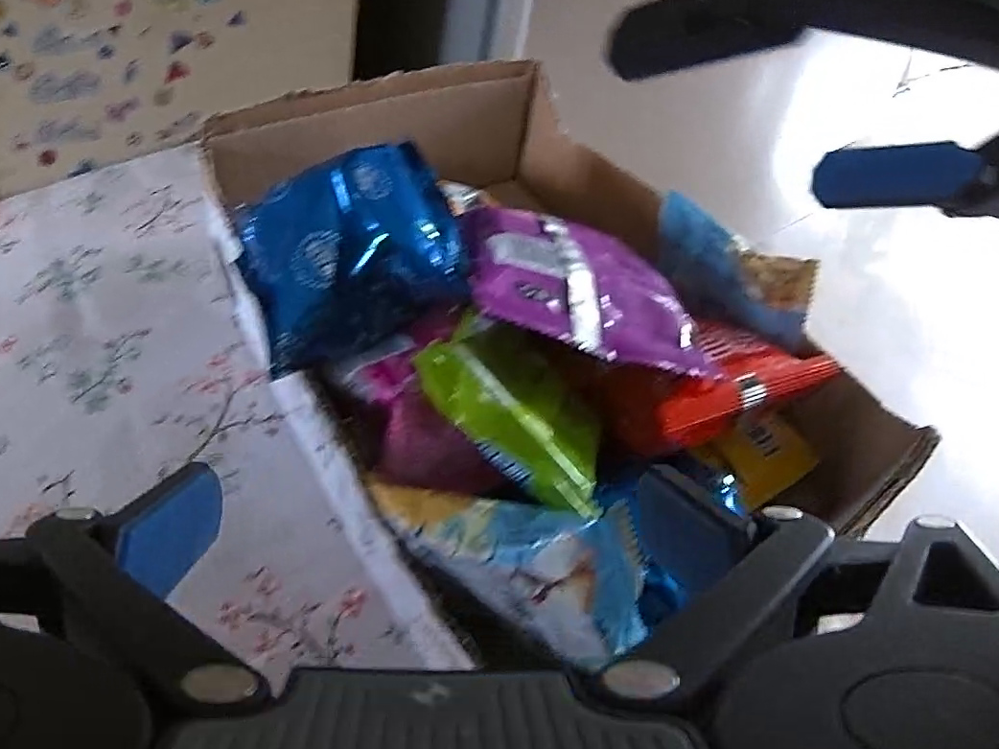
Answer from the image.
[request] open gripper how much for the blue packet at (350, 246) in meters?
[reply] Approx. 0.074 m
[request] What's the 3D distance the yellow packet at (765, 450) to the green snack packet at (483, 377) in meters?
[reply] Approx. 0.144 m
